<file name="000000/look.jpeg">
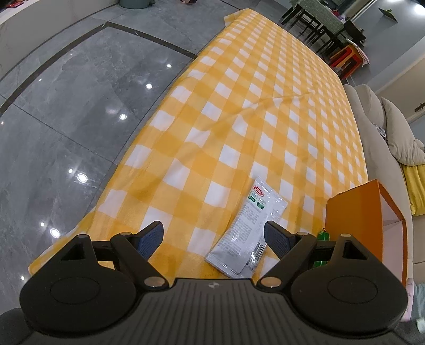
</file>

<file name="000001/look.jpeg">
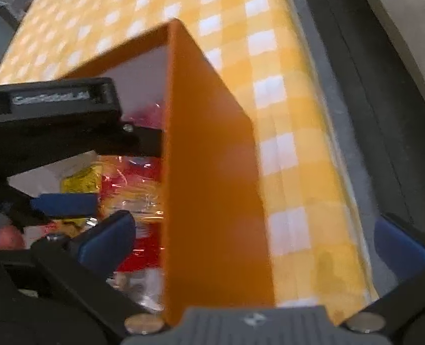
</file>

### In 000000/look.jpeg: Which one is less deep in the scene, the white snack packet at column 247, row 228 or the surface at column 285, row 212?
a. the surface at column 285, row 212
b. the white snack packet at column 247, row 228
b. the white snack packet at column 247, row 228

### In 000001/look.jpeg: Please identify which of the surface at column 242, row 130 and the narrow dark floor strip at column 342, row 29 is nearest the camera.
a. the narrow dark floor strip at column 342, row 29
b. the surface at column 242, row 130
b. the surface at column 242, row 130

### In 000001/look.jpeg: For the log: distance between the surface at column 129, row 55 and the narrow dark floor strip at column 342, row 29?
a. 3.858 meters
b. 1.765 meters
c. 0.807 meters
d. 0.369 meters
c. 0.807 meters

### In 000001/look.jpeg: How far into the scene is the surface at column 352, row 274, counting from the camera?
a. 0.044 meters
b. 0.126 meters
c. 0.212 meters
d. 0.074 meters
c. 0.212 meters

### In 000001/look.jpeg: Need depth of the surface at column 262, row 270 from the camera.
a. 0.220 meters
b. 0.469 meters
a. 0.220 meters

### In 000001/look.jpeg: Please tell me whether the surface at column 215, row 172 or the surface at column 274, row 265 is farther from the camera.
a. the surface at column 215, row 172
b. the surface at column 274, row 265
b. the surface at column 274, row 265

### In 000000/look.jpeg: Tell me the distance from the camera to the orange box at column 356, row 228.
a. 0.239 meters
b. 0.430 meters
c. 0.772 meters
a. 0.239 meters

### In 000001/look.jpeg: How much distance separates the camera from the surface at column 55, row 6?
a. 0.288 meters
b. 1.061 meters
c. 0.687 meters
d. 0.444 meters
c. 0.687 meters

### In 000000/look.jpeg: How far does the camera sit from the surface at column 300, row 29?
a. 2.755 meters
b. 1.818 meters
a. 2.755 meters

